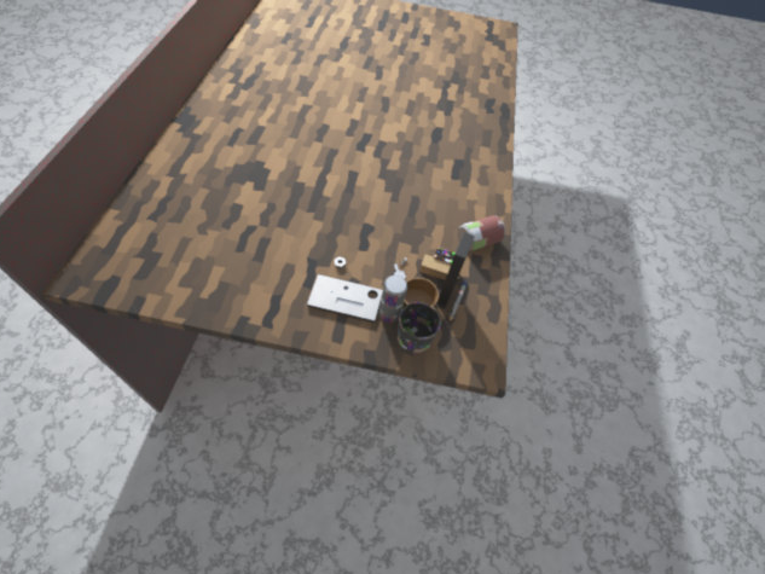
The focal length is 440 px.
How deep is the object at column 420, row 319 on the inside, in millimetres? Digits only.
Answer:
79
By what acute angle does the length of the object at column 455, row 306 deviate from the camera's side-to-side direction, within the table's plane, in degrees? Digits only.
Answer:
66
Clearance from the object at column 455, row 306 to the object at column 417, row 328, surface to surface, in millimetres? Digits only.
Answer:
55
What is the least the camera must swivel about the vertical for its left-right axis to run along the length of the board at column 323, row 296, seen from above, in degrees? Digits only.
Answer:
13
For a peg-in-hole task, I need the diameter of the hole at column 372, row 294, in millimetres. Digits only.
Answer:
29
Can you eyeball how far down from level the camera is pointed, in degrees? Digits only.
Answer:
56
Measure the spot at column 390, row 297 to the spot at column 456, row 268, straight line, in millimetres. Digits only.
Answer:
159
